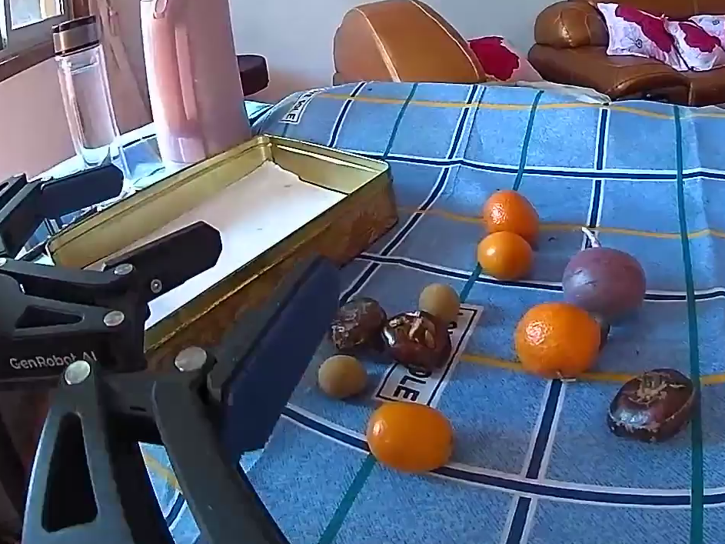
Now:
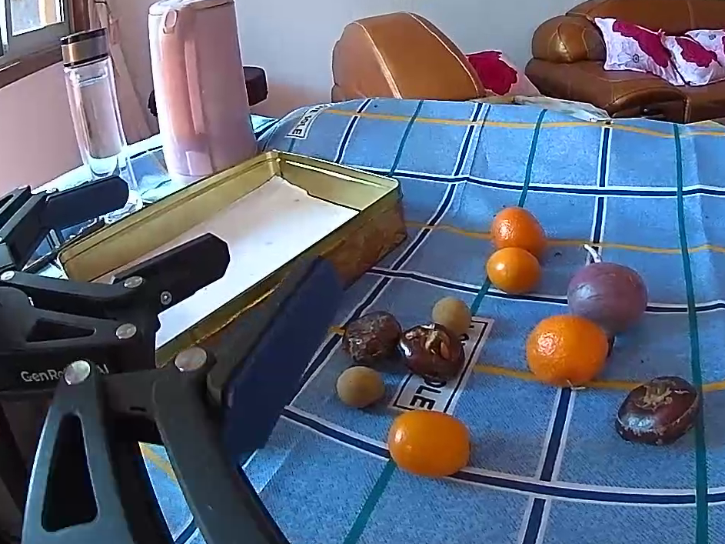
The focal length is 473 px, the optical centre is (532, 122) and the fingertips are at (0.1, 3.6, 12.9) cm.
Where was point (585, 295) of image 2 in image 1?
[581, 281]
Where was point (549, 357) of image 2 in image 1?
[537, 347]
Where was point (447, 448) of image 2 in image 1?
[427, 443]
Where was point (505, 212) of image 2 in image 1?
[498, 195]
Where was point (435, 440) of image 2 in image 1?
[414, 433]
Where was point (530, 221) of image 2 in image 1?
[523, 204]
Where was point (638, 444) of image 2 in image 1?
[631, 441]
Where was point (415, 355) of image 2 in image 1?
[398, 344]
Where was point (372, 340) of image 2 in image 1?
[355, 328]
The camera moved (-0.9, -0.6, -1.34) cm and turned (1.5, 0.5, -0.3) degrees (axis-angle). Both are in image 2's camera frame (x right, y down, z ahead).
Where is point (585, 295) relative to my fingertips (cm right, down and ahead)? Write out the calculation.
In image 1: (581, 281)
Lens distortion: small
With the camera's turn undone = (581, 281) rotated by (-1.5, -0.5, 0.3) degrees = (576, 295)
Shift in x = 576 − 585 = -9 px, too small to triangulate
Depth by eye ≈ 28.3 cm
Right of the camera ≈ 3.4 cm
Down from the camera ≈ 10.9 cm
Offset = (right, down, depth) − fingertips = (3.4, 10.9, 28.3) − (0.1, 3.6, 12.9) = (3.3, 7.3, 15.4) cm
Between the fingers? no
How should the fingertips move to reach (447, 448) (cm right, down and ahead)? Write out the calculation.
In image 1: (427, 443)
Lens distortion: too large to triangulate
Depth by eye ≈ 18.0 cm
Right of the camera ≈ -3.9 cm
Down from the camera ≈ 15.2 cm
Offset = (right, down, depth) − fingertips = (-3.9, 15.2, 18.0) − (0.1, 3.6, 12.9) = (-4.0, 11.6, 5.1) cm
Between the fingers? no
